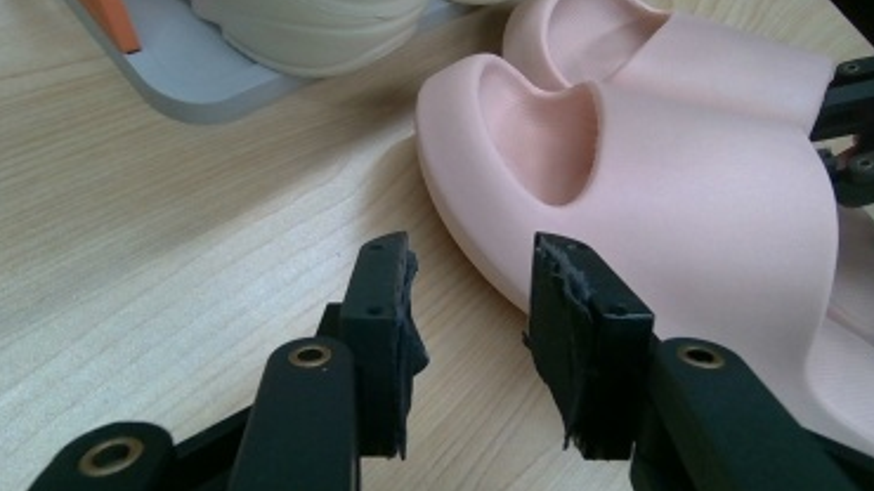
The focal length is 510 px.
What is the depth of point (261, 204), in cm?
19.1
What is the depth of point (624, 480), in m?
0.20
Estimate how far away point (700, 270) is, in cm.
17.2
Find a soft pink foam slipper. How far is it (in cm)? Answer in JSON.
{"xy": [584, 36], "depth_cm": 26.0}
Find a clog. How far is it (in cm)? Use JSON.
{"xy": [315, 29], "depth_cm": 18.0}
